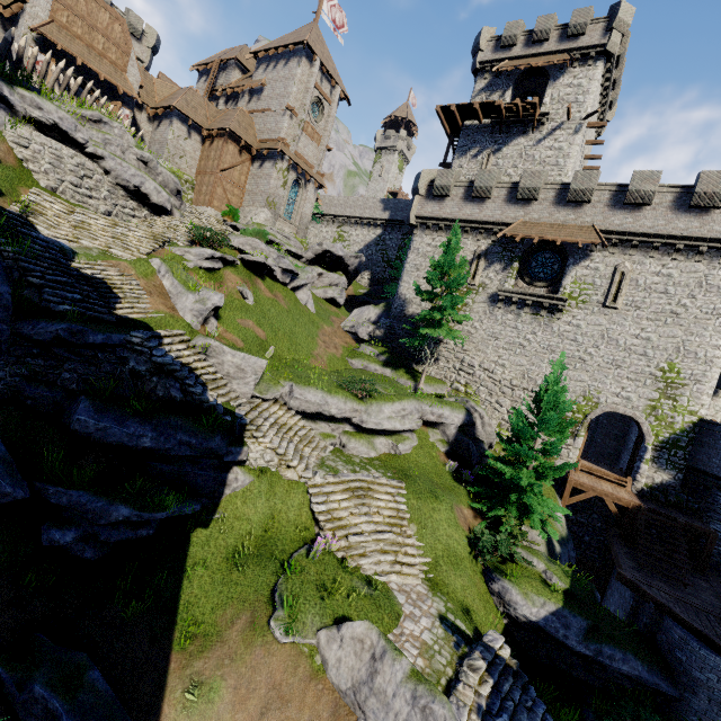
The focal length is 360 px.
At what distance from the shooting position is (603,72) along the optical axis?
1110 inches

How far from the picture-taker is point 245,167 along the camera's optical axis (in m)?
32.4

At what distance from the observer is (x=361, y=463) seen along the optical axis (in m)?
16.1

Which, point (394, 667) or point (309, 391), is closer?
point (394, 667)

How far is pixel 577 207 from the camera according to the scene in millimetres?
22375

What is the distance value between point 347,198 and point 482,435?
1486 inches

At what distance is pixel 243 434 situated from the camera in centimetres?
1298

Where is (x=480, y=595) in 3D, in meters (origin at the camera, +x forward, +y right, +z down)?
(12.82, 4.27, 8.35)

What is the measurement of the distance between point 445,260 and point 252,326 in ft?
39.6

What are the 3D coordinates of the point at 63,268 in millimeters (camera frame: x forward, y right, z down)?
(12070, -9939, -3074)

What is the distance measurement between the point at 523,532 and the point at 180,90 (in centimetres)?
4098

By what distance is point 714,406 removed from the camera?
73.6ft

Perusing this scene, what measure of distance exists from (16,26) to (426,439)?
35.6 metres

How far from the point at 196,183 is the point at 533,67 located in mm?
30113

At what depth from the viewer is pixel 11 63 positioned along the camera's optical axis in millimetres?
17484

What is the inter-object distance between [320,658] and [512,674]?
5.56m

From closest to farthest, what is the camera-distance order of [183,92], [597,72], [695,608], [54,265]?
[54,265] < [695,608] < [597,72] < [183,92]

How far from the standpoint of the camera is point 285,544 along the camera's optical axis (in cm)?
1139

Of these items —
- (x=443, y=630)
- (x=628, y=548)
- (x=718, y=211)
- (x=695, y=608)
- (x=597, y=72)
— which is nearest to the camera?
(x=443, y=630)

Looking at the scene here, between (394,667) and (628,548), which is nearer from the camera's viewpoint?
(394,667)

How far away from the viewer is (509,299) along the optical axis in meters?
24.3

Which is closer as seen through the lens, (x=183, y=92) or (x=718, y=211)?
(x=718, y=211)

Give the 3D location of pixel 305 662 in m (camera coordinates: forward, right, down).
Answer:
(8.46, -1.28, 7.10)
